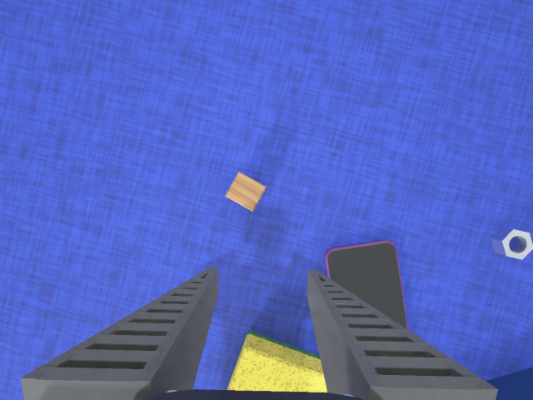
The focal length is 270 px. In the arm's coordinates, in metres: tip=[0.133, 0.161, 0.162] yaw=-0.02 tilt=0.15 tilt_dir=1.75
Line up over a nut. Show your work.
Nut: pixel (518, 244)
Going straight down, the gripper lands at: (268, 238)
Offset right in the picture ~ 0.240 m
Offset up in the picture ~ 0.003 m
Picture right, in the arm's axes = (cos(yaw), sin(yaw)) = (cos(-0.02), sin(-0.02)) = (1.000, -0.020)
Picture up, in the arm's axes = (-sin(yaw), cos(yaw)) = (0.020, 1.000)
Move = offset right * picture right + offset up * picture up = 0.240 * (1.000, -0.020) + 0.003 * (0.020, 1.000) = (0.240, -0.002) m
Target = tip + move = (0.133, 0.161) + (0.240, -0.002) = (0.373, 0.159) m
Length of the move = sqrt(0.240**2 + (-0.002)**2) = 0.240 m
Lined up to begin with (within 0.02 m)? 0.240 >= 0.02, so no
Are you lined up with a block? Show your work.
Block: pixel (246, 191)
Going straight down, the gripper lands at: (268, 238)
Offset right in the picture ~ -0.020 m
Offset up in the picture ~ 0.047 m
Picture right, in the arm's axes = (cos(yaw), sin(yaw)) = (cos(-0.02), sin(-0.02)) = (1.000, -0.020)
Picture up, in the arm's axes = (-sin(yaw), cos(yaw)) = (0.020, 1.000)
Move = offset right * picture right + offset up * picture up = -0.020 * (1.000, -0.020) + 0.047 * (0.020, 1.000) = (-0.019, 0.047) m
Target = tip + move = (0.133, 0.161) + (-0.019, 0.047) = (0.114, 0.208) m
Length of the move = sqrt((-0.019)**2 + 0.047**2) = 0.051 m
Lined up (within 0.02 m)? 0.051 >= 0.02, so no
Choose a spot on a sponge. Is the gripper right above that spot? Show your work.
Sponge: pixel (276, 367)
Going straight down, the gripper lands at: (268, 238)
Offset right in the picture ~ 0.010 m
Offset up in the picture ~ -0.111 m
Picture right, in the arm's axes = (cos(yaw), sin(yaw)) = (cos(-0.02), sin(-0.02)) = (1.000, -0.020)
Picture up, in the arm's axes = (-sin(yaw), cos(yaw)) = (0.020, 1.000)
Move = offset right * picture right + offset up * picture up = 0.010 * (1.000, -0.020) + (-0.111) * (0.020, 1.000) = (0.008, -0.111) m
Target = tip + move = (0.133, 0.161) + (0.008, -0.111) = (0.141, 0.050) m
Length of the move = sqrt(0.008**2 + (-0.111)**2) = 0.111 m
Lined up (within 0.02 m)? 0.111 >= 0.02, so no
